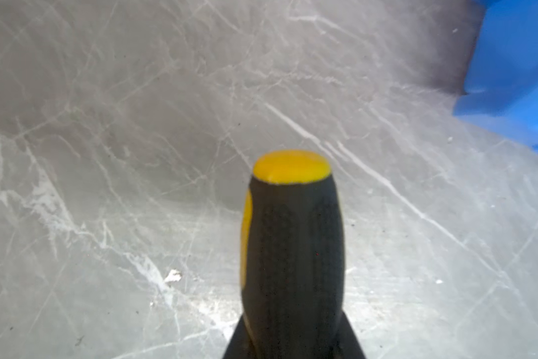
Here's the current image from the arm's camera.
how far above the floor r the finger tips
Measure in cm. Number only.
7.5
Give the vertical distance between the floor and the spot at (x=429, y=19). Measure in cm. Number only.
0.0
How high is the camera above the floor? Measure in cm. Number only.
16.7
